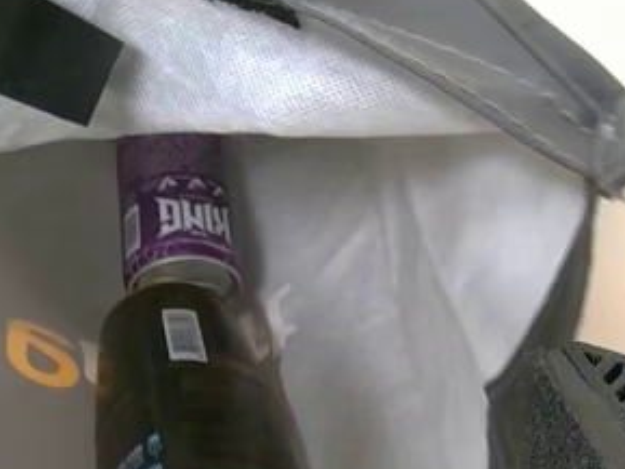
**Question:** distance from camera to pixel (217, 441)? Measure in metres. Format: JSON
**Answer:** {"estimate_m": 0.281}

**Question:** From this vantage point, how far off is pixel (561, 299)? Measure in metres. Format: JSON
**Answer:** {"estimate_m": 0.180}

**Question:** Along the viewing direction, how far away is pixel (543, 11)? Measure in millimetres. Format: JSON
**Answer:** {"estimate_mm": 428}

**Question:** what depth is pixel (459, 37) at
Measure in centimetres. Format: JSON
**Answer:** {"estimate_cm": 17.5}

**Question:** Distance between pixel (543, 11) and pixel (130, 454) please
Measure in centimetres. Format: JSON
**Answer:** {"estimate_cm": 29.1}

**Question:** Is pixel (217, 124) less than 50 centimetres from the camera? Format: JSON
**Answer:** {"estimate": true}

